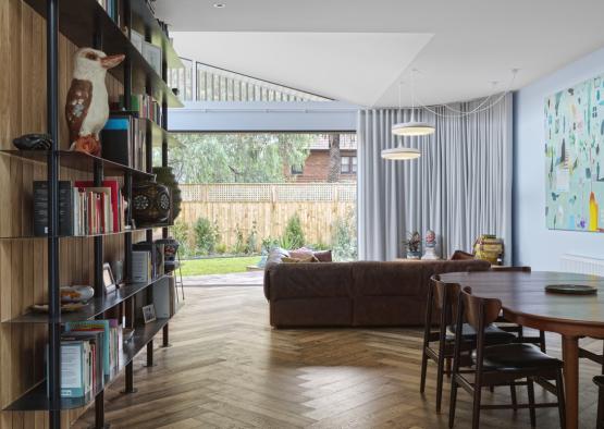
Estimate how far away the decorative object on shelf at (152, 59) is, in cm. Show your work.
Edge pixels: (144, 41), (160, 73)
True size: about 24.5 cm
Size in pixels = sqrt((160 - 144)^2 + (73 - 41)^2) = 36 px
Focal length: about 590 px
Distance = focal length * true size / size in pixels = 590 * 24.5 / 36 = 401.5 cm
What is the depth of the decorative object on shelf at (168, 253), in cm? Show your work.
Edge pixels: (166, 238), (166, 273)
True size: about 25.7 cm
Size in pixels = 273 - 238 = 35 px
Distance = focal length * true size / size in pixels = 590 * 25.7 / 35 = 433.2 cm
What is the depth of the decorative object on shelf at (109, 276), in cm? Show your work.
Edge pixels: (103, 263), (112, 292)
True size: about 16.8 cm
Size in pixels = sqrt((112 - 103)^2 + (292 - 263)^2) = 30 px
Distance = focal length * true size / size in pixels = 590 * 16.8 / 30 = 330.4 cm
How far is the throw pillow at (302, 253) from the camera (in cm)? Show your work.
Edge pixels: (289, 254), (312, 252)
True size: about 28.9 cm
Size in pixels = sqrt((312 - 289)^2 + (254 - 252)^2) = 23 px
Distance = focal length * true size / size in pixels = 590 * 28.9 / 23 = 741.3 cm
